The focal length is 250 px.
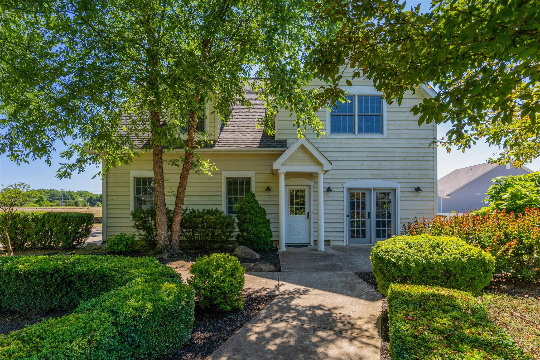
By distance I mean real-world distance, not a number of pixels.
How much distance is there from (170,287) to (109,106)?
18.0 feet

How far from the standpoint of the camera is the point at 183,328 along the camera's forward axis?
291 cm

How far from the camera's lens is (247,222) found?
26.1ft

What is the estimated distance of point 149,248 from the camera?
328 inches

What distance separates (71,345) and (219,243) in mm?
6580

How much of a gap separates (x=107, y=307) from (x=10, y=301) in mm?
3161

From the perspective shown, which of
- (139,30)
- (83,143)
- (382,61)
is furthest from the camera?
(83,143)

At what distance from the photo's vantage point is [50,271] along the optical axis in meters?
3.90

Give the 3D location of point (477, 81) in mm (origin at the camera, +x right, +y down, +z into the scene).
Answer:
(2466, -1166, 2910)

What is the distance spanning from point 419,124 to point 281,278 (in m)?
4.06

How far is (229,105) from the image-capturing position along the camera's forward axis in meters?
6.49

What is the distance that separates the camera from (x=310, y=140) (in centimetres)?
927

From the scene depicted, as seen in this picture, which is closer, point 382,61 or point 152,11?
point 382,61

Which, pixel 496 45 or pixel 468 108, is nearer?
pixel 496 45

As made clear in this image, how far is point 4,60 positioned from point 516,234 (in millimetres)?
10922

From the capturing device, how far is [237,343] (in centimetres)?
296

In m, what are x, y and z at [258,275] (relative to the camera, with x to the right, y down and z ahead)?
(-0.26, 2.23, 5.75)

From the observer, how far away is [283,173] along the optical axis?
27.2 ft

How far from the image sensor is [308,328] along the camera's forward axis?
10.9 ft

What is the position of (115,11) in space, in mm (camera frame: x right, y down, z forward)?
(-3832, -4175, 6090)

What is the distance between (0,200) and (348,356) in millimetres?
9761

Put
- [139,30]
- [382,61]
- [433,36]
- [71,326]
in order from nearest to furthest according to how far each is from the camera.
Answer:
[71,326] → [433,36] → [382,61] → [139,30]

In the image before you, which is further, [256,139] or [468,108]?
[256,139]
